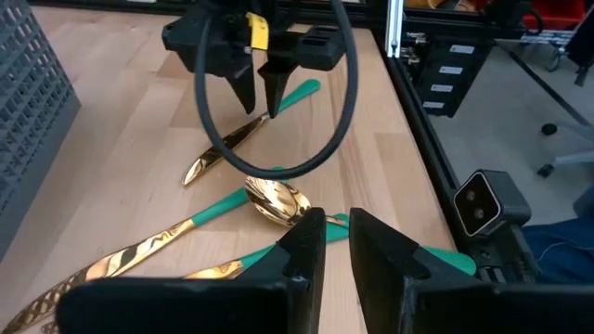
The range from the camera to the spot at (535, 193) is 133 centimeters.
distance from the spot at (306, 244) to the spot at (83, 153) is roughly 32 centimeters
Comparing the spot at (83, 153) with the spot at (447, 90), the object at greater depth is the spot at (447, 90).
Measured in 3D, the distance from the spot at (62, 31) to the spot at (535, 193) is 169 centimeters.
